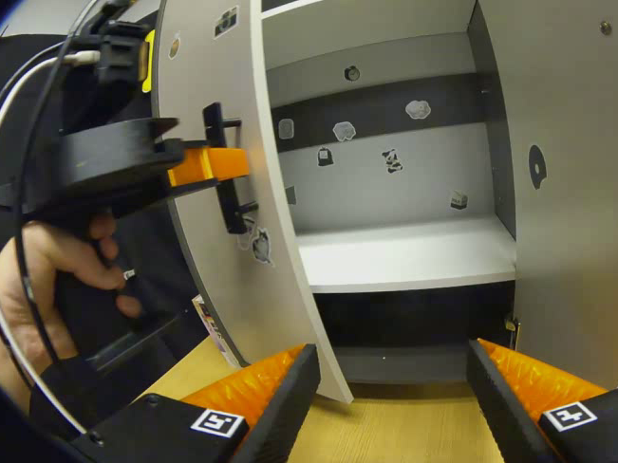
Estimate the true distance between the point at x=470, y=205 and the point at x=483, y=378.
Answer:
52.0 cm
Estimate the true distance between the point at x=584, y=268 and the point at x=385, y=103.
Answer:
52.1 cm
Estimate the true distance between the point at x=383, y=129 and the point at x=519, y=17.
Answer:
42.4 cm
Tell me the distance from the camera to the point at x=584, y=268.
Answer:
12.9 cm
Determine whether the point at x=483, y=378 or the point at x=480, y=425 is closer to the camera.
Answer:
The point at x=483, y=378
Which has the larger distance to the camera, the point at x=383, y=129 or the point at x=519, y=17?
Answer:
The point at x=383, y=129
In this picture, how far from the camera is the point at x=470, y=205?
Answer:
53.8 cm
